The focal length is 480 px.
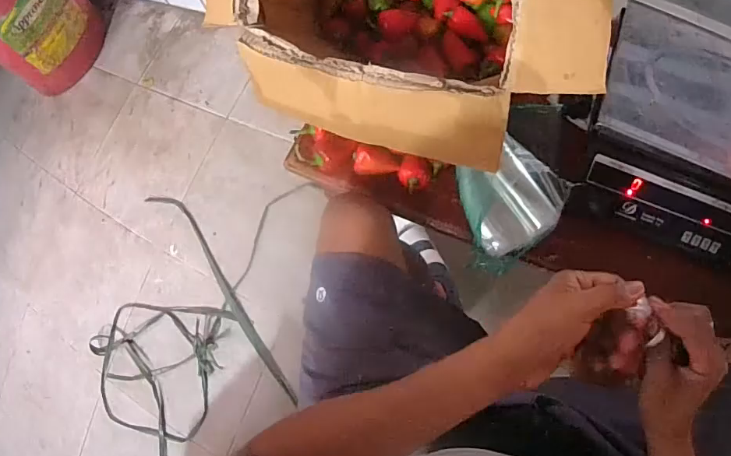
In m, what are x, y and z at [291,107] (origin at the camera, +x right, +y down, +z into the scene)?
(-0.087, -0.137, 0.538)

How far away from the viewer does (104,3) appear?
163.7 cm

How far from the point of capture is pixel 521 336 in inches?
13.29

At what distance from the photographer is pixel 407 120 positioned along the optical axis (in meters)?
0.47

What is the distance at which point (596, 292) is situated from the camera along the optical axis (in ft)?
1.13

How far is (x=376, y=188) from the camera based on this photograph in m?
0.67

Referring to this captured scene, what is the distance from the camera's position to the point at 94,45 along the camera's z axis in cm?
146.1

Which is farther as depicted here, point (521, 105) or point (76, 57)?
point (76, 57)

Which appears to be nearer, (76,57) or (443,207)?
(443,207)

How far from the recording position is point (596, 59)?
397mm

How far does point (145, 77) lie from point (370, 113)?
1.25 meters

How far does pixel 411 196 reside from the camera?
649 mm

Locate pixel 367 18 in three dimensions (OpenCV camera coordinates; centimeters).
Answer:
(-0.1, -28.7, 61.6)

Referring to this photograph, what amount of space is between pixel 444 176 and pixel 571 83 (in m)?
0.26

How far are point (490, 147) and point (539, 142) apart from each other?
0.23 meters

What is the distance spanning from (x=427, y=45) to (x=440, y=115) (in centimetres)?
22.6

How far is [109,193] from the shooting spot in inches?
51.84

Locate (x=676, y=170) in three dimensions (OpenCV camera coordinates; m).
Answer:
(0.394, -0.058, 0.517)

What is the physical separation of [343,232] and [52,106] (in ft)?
5.21

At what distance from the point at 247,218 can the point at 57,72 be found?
1.01m
